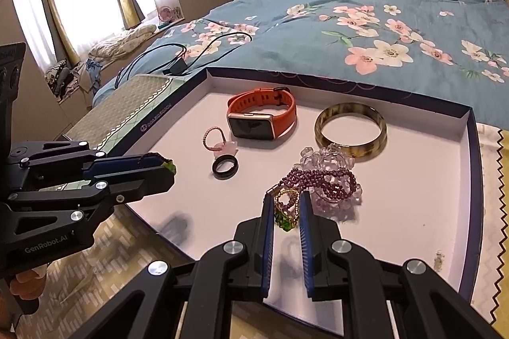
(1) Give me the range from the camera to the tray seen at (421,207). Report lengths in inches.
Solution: 5.7 inches
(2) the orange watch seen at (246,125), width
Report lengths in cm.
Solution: 6.1 centimeters
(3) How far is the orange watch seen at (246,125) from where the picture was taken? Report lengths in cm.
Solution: 21.0 centimeters
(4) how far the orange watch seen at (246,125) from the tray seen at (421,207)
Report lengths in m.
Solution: 0.154 meters
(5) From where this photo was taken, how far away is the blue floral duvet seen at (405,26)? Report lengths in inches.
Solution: 22.7 inches
